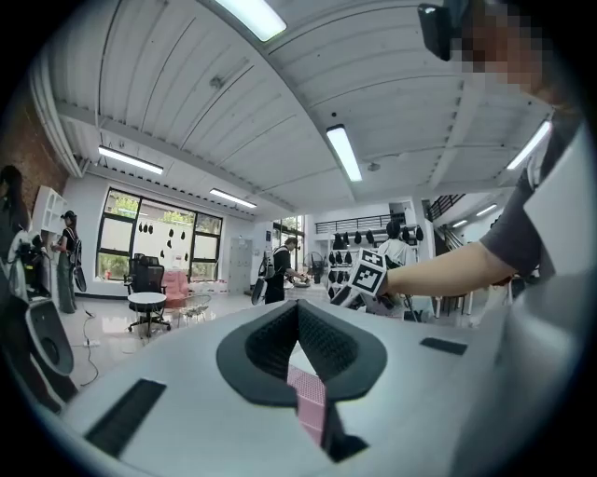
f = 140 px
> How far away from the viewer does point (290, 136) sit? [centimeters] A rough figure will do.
172 cm
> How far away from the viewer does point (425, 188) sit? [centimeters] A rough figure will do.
255 cm
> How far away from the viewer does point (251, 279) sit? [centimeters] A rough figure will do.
461 cm
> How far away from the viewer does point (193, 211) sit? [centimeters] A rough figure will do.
374 cm
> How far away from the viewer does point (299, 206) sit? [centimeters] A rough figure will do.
436 cm
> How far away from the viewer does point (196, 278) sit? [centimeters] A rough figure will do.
364 cm
